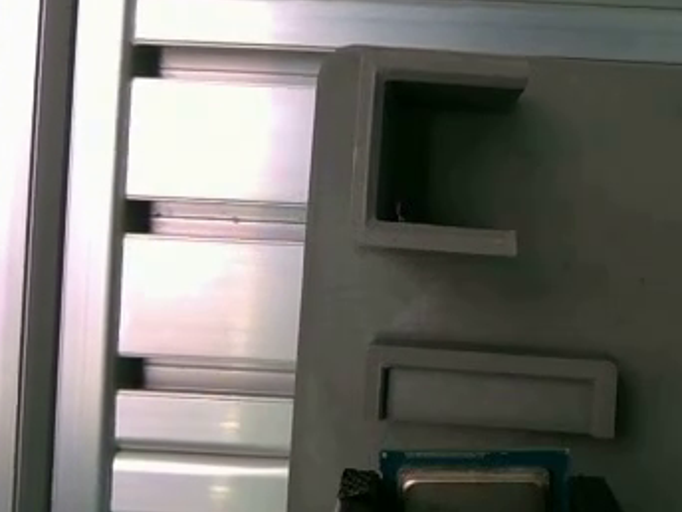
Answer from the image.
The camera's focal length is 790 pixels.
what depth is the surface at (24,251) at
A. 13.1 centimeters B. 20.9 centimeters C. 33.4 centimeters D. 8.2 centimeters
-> B.
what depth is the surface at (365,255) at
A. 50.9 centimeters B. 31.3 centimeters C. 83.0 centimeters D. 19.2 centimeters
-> D.
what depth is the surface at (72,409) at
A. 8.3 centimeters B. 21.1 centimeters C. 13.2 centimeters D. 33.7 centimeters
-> B.
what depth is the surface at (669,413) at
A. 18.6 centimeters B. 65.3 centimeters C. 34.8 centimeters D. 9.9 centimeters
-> A.
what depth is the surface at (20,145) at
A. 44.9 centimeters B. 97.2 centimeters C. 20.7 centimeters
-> C.
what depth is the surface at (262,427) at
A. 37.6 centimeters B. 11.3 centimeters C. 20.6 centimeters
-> C.
